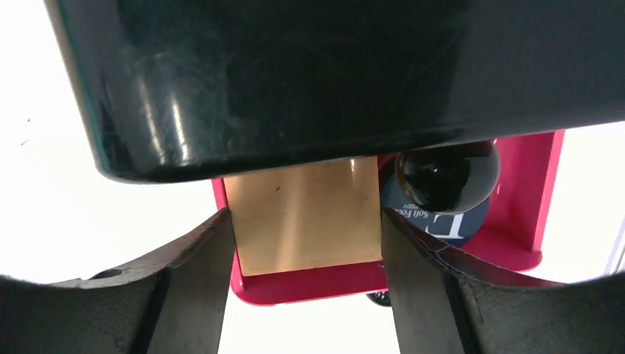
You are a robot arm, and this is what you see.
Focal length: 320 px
(1) Of the two, the spot at pixel x=587, y=206 and the spot at pixel x=376, y=79, which is closest to the camera?
Solution: The spot at pixel x=376, y=79 is in front.
(2) please estimate depth for the spot at pixel x=454, y=283
(in millimeters)
Solution: Around 69mm.
(3) Need depth of the spot at pixel x=388, y=94 from the camera. (in millimeters)
Solution: 65mm, roughly.
(4) Using depth, how far is the spot at pixel x=454, y=283 from the spot at pixel x=376, y=79 in millimeters?
Solution: Approximately 47mm.
(5) depth of the spot at pixel x=60, y=187
(in millimeters)
Solution: The depth is 243mm.
(6) Which one's nearer, the spot at pixel x=180, y=117 or the spot at pixel x=567, y=175?
Solution: The spot at pixel x=180, y=117 sits closer.
